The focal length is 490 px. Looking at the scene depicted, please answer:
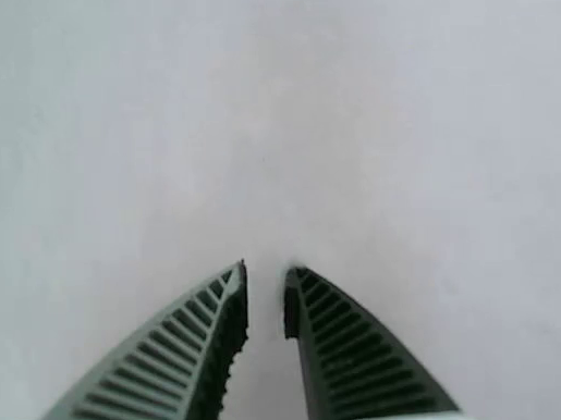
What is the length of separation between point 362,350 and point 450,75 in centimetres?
7.4

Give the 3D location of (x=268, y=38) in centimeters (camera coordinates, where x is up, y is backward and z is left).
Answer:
(5.6, -15.7, 0.4)

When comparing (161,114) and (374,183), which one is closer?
(374,183)

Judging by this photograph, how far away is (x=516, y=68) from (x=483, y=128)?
0.017 metres

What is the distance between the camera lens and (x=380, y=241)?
127 millimetres

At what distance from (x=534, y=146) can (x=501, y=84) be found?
0.018 meters

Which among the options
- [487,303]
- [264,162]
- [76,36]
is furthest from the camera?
[76,36]

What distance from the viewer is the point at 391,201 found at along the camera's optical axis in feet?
0.420

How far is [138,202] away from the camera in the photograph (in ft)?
0.560

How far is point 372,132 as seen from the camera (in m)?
0.134

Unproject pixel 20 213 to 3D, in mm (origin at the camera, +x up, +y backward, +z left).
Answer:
(-1, -200, 106)

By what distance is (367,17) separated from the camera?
14.2 cm

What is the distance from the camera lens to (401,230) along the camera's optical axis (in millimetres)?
126

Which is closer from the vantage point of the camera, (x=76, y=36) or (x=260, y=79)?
(x=260, y=79)

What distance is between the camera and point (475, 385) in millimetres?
111

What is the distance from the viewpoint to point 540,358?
0.107 meters

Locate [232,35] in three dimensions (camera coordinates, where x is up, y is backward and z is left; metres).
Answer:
(0.059, -0.165, 0.016)

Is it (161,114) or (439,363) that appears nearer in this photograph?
(439,363)

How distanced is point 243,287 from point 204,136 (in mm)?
62

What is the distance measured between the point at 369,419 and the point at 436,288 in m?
0.045

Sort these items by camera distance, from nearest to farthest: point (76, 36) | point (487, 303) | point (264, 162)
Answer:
point (487, 303) → point (264, 162) → point (76, 36)

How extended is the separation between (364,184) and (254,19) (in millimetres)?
71

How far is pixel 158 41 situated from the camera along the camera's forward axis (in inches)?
7.14
